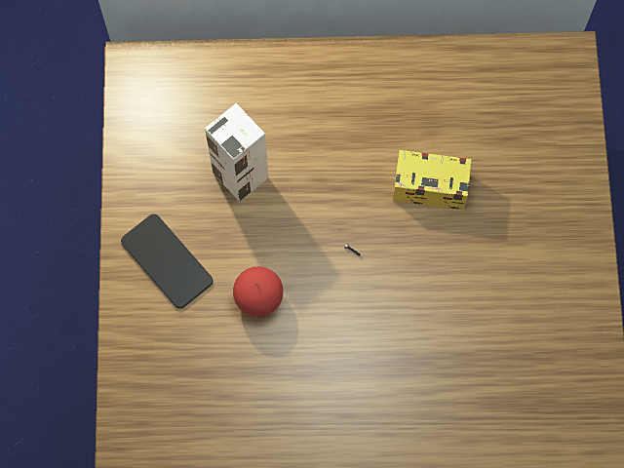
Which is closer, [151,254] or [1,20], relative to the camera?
[151,254]

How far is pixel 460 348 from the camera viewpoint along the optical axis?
2339 mm

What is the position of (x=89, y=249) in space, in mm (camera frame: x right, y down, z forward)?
(-495, 34, 3185)

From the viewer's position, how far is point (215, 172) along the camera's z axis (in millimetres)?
2408

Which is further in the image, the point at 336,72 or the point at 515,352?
the point at 336,72

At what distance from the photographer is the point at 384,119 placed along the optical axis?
97.10 inches

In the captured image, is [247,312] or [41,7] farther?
[41,7]

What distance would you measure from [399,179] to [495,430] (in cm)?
43.5

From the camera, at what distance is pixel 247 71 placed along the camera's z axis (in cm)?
249.4

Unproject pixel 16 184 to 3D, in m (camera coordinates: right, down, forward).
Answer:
(-0.667, -0.111, 3.233)

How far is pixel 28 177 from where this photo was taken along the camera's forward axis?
10.624 ft

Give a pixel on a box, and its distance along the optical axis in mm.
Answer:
[432, 179], 2358 mm

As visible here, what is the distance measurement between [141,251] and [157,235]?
3.7 centimetres

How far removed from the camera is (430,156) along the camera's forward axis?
7.779 feet

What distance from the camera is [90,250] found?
10.448ft

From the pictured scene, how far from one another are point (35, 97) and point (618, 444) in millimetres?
1647

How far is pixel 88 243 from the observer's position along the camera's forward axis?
3190 mm

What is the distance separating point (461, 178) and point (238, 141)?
38.4 centimetres
